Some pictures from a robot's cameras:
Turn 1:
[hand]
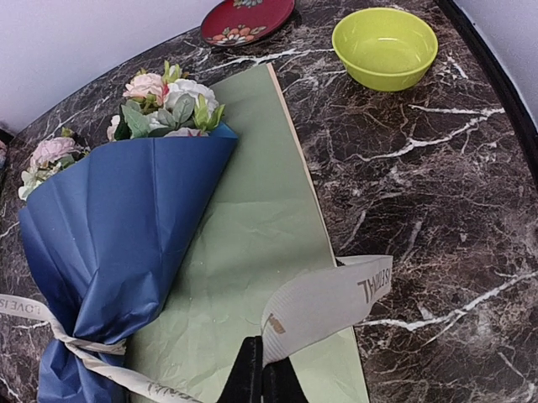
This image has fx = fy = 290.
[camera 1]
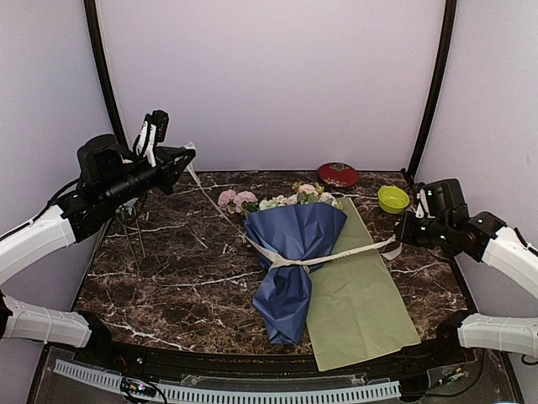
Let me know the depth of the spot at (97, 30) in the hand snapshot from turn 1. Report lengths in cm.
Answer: Approx. 43.6 cm.
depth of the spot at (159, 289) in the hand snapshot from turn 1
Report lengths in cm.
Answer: Approx. 25.4 cm.
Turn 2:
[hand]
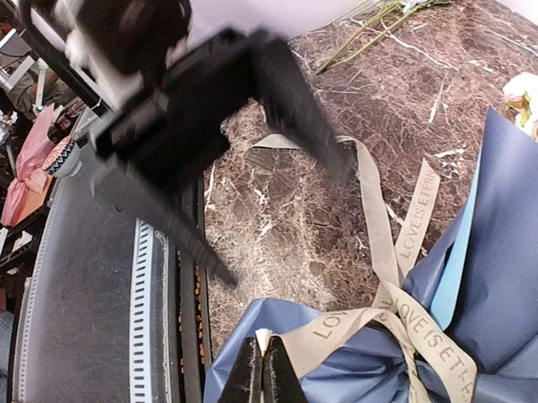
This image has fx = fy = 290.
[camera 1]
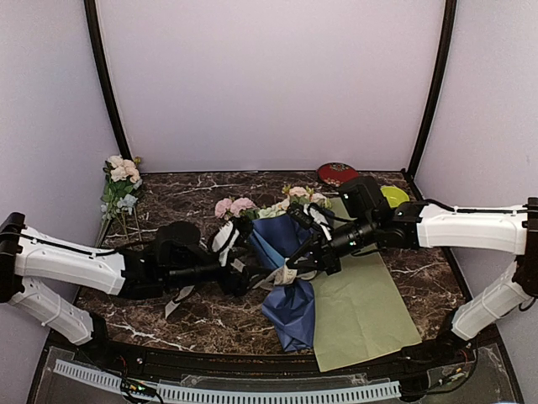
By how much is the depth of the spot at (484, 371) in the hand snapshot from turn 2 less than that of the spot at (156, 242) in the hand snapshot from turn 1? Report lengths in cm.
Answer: 12.5 cm.
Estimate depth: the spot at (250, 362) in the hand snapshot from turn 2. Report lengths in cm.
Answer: Approx. 7.4 cm.
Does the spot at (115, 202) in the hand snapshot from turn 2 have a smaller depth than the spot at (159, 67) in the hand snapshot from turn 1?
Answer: Yes.
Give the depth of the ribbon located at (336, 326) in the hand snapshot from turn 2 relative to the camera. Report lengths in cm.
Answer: Approx. 15.2 cm.
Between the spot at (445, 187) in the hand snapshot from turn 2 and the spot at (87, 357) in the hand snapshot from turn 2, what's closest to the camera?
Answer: The spot at (445, 187) in the hand snapshot from turn 2.
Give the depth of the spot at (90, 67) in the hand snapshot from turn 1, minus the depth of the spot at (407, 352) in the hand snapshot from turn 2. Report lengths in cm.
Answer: 35.0 cm.
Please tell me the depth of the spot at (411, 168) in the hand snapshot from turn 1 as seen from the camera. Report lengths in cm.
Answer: Approx. 25.1 cm.
